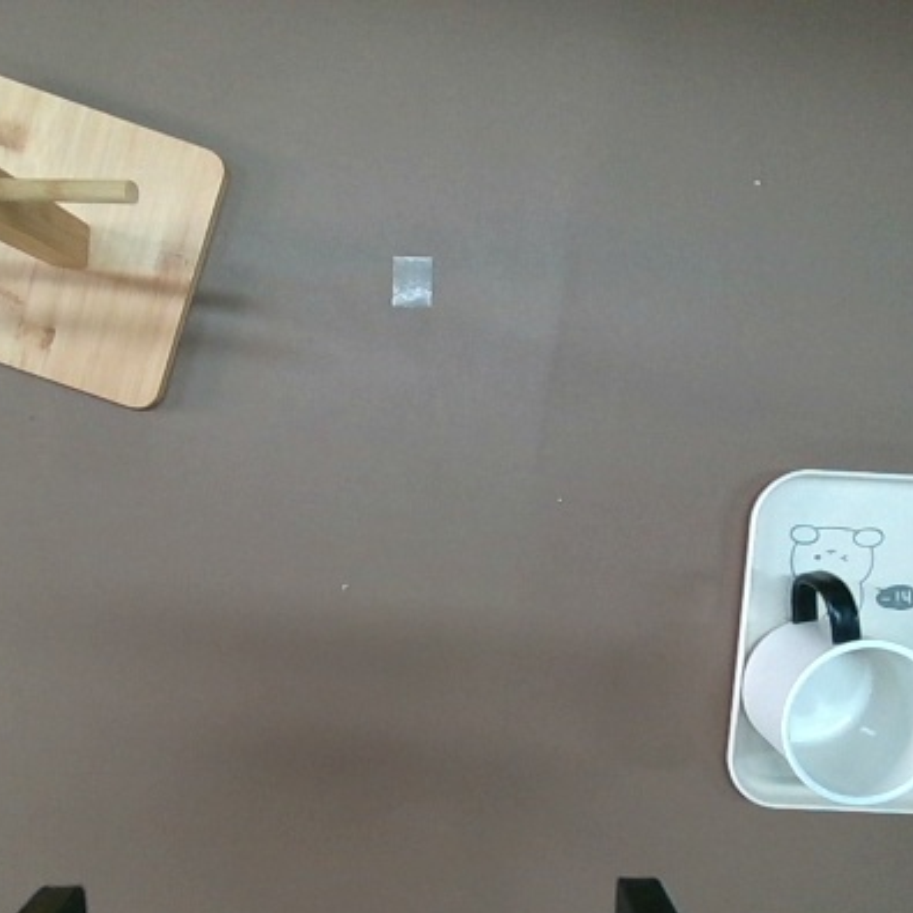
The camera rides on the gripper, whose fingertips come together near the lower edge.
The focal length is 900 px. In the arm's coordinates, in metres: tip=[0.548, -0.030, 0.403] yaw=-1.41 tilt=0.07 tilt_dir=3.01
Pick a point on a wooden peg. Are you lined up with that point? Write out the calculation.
Wooden peg: pixel (15, 190)
Going straight down, the gripper lands at: (410, 566)
Offset right in the image ≈ -0.169 m
Offset up in the image ≈ 0.195 m
Image right, in the arm's axes = (cos(yaw), sin(yaw)) = (cos(-1.41), sin(-1.41)) = (0.160, -0.987)
Image up, in the arm's axes = (-sin(yaw), cos(yaw)) = (0.987, 0.160)
Move = offset right · image right + offset up · image up = -0.169 · (0.160, -0.987) + 0.195 · (0.987, 0.160) = (0.165, 0.198) m
Goal = tip + move = (0.548, -0.030) + (0.165, 0.198) = (0.713, 0.168) m
Length of the move = √(0.165² + 0.198²) = 0.258 m
Lined up (within 0.02 m)? 0.258 ≥ 0.02, so no
